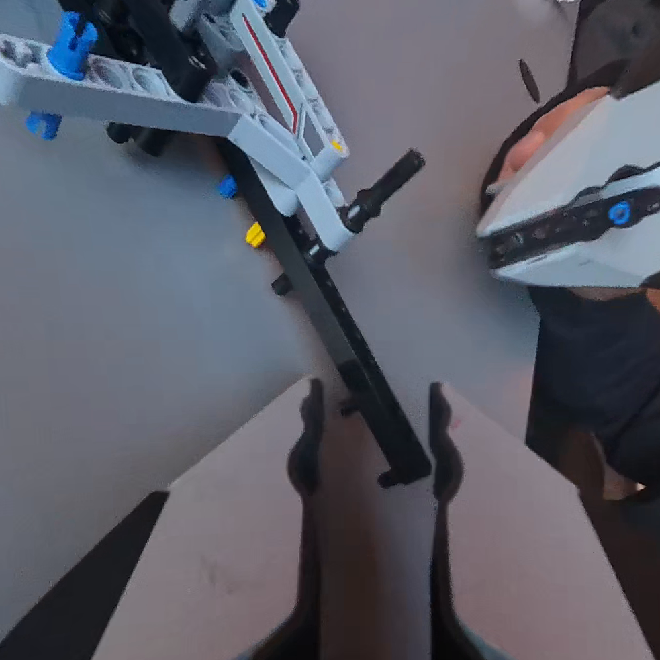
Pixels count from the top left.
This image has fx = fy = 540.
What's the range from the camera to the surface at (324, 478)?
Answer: 0.158 m
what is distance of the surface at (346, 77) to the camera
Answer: 0.251 m
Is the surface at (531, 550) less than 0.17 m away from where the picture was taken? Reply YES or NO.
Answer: YES
